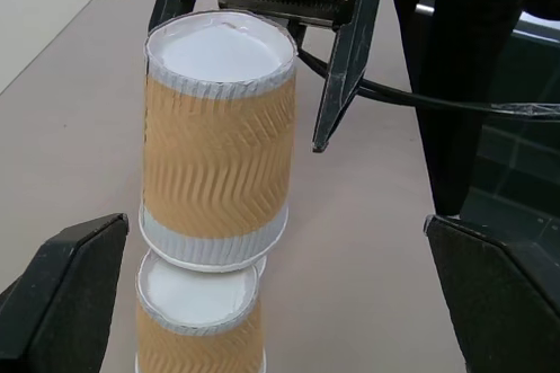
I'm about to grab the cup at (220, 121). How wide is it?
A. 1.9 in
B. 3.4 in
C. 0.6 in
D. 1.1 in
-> A
